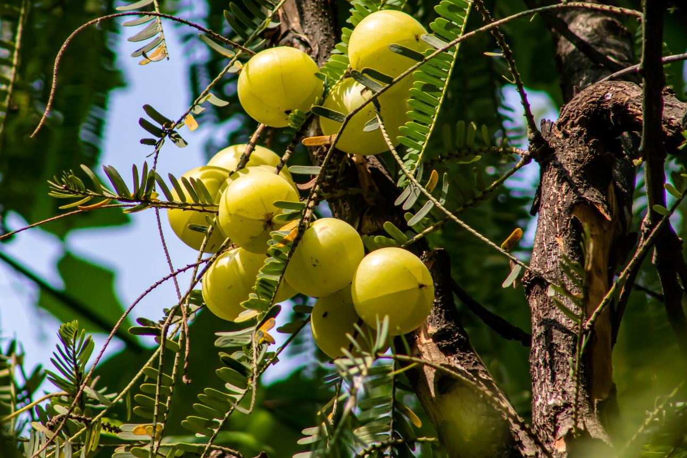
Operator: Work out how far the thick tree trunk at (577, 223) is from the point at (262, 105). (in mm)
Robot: 129 mm
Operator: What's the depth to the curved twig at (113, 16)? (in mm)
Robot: 359 mm
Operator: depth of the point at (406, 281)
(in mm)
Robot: 319 mm
